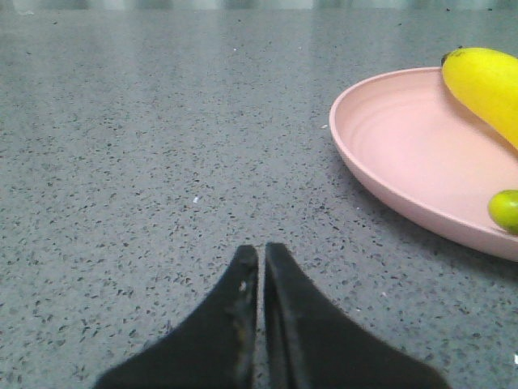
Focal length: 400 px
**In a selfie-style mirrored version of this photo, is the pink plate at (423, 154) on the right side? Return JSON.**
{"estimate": "no"}

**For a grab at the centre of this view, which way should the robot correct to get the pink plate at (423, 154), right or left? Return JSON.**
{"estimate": "right"}

